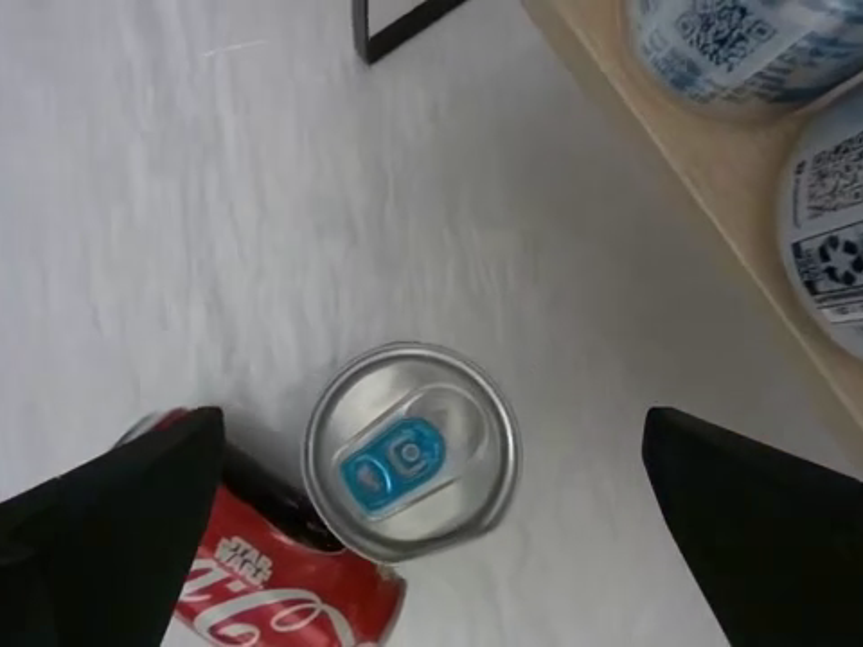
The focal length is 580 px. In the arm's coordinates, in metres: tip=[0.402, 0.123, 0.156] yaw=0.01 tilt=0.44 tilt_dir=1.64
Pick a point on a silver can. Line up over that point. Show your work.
Silver can: pixel (412, 452)
Where the gripper would land: (422, 421)
Offset right in the picture ≈ -0.002 m
Offset up in the picture ≈ -0.007 m
Picture right, in the arm's axes = (cos(yaw), sin(yaw)) = (cos(0.01), sin(0.01)) = (1.000, 0.010)
Picture up, in the arm's axes = (-sin(yaw), cos(yaw)) = (-0.010, 1.000)
Move = offset right × picture right + offset up × picture up = -0.002 × (1.000, 0.010) + (-0.007) × (-0.010, 1.000) = (-0.002, -0.007) m
Target = tip + move = (0.402, 0.123) + (-0.002, -0.007) = (0.400, 0.116) m
Distance to move = √((-0.002)² + (-0.007)²) = 0.007 m
Already lined up (within 0.02 m)? 0.007 < 0.02, so yes
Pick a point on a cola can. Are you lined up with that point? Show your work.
Cola can: pixel (281, 590)
Where the gripper would land: (422, 421)
Offset right in the picture ≈ -0.047 m
Offset up in the picture ≈ -0.063 m
Picture right, in the arm's axes = (cos(yaw), sin(yaw)) = (cos(0.01), sin(0.01)) = (1.000, 0.010)
Picture up, in the arm's axes = (-sin(yaw), cos(yaw)) = (-0.010, 1.000)
Move = offset right × picture right + offset up × picture up = -0.047 × (1.000, 0.010) + (-0.063) × (-0.010, 1.000) = (-0.046, -0.063) m
Target = tip + move = (0.402, 0.123) + (-0.046, -0.063) = (0.356, 0.060) m
Distance to move = √((-0.046)² + (-0.063)²) = 0.078 m
Lined up (within 0.02 m)? 0.078 ≥ 0.02, so no
